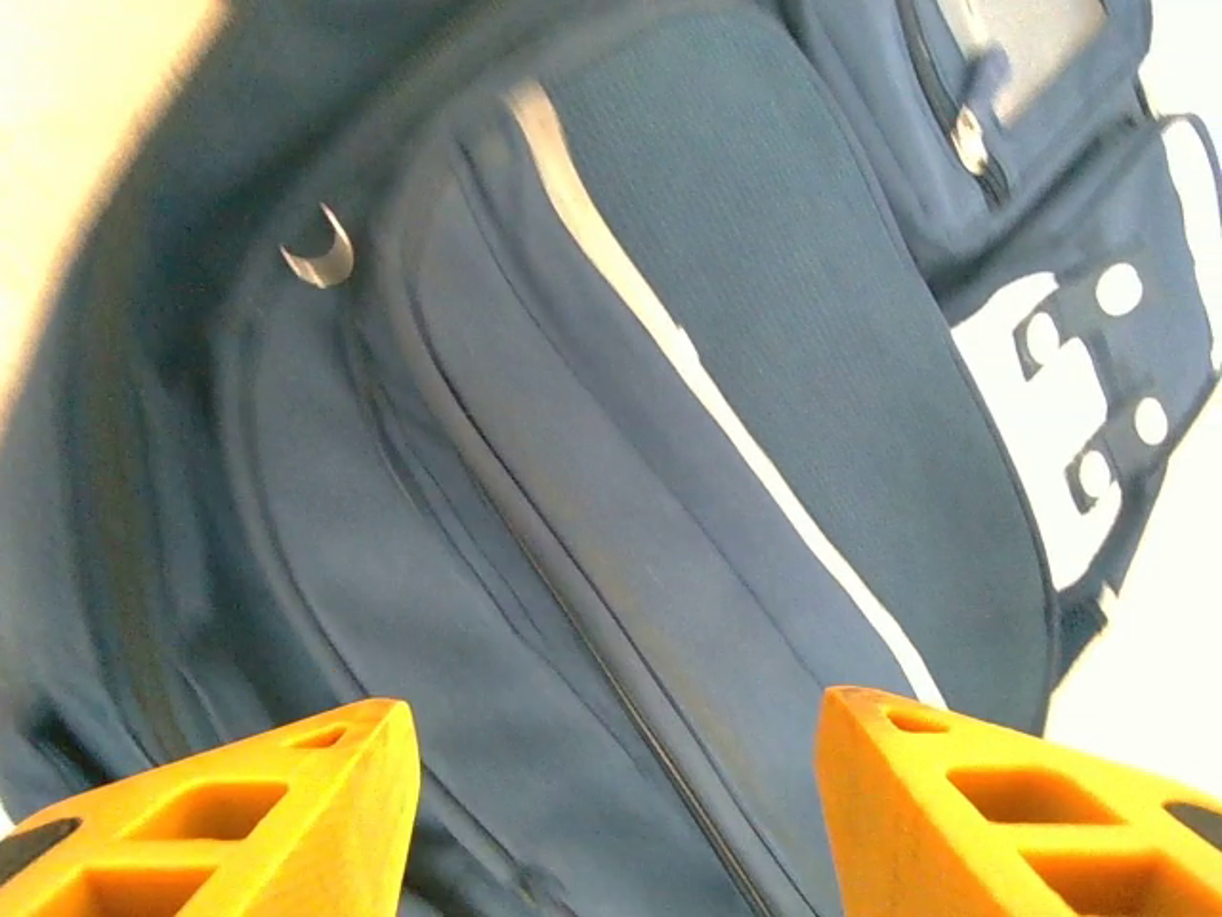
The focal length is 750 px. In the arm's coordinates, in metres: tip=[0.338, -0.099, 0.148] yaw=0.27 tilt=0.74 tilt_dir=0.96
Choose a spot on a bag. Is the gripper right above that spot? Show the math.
Bag: at (604, 491)
Going straight down, the gripper lands at: (360, 590)
Offset right in the image ≈ 0.055 m
Offset up in the image ≈ 0.024 m
Image right, in the arm's axes = (cos(yaw), sin(yaw)) = (cos(0.27), sin(0.27)) = (0.964, 0.267)
Image up, in the arm's axes = (-sin(yaw), cos(yaw)) = (-0.267, 0.964)
Move = offset right * image right + offset up * image up = 0.055 * (0.964, 0.267) + 0.024 * (-0.267, 0.964) = (0.047, 0.038) m
Target = tip + move = (0.338, -0.099) + (0.047, 0.038) = (0.385, -0.061) m
Distance to move = sqrt(0.047^2 + 0.038^2) = 0.060 m
Lined up (within 0.02 m)? 0.060 >= 0.02, so no
